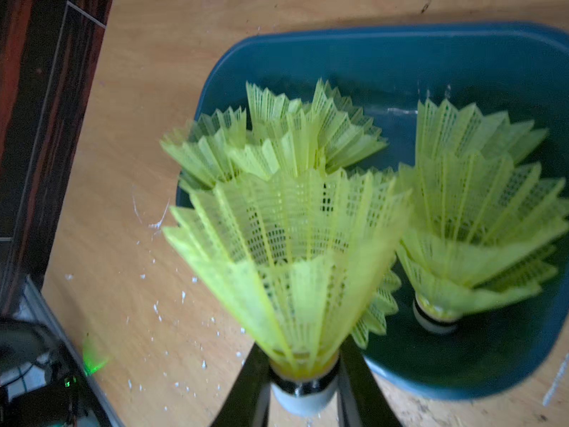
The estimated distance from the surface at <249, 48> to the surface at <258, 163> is 4 in.
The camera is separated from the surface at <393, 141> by 7 in.
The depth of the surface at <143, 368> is 13 in.
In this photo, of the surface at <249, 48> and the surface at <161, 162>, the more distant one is the surface at <161, 162>.
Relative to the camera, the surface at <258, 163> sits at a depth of 6 in.
